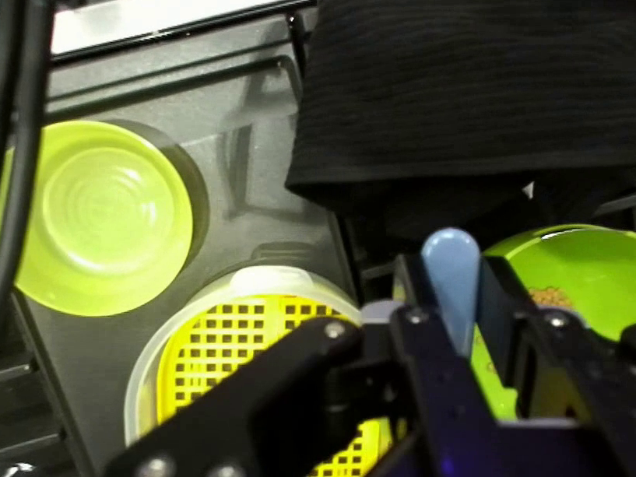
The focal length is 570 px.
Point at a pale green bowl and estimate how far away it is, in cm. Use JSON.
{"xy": [101, 219], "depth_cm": 39.1}
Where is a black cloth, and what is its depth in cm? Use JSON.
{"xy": [493, 74], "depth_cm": 29.0}
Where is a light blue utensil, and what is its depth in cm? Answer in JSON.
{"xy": [450, 260], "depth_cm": 16.4}
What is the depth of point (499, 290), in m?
0.147
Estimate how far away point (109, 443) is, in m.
0.431
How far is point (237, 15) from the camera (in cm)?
38.8
